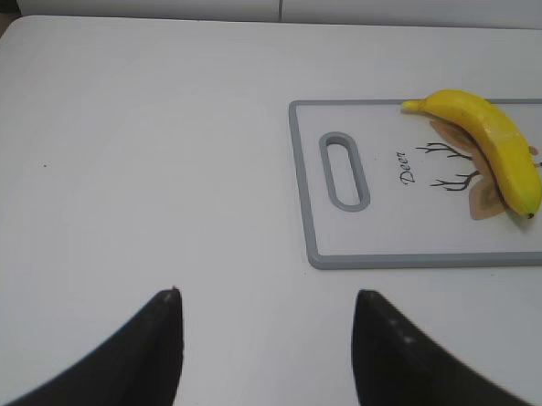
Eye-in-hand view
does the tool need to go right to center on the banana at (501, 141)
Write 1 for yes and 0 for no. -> 1
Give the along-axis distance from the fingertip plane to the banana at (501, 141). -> 35 centimeters
